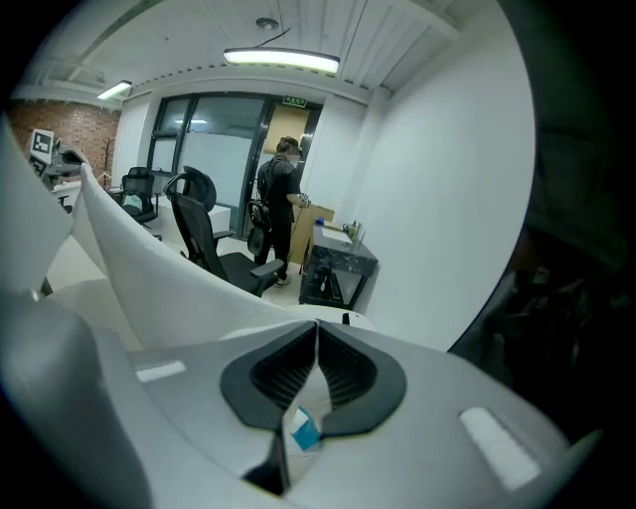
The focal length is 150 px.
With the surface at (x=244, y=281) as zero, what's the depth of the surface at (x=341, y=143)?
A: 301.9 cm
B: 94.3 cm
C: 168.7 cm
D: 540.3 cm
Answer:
B
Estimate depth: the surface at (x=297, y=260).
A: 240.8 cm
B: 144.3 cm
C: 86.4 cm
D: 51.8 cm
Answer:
A
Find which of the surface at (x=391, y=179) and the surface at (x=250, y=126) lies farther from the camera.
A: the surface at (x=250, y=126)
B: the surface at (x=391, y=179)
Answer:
A
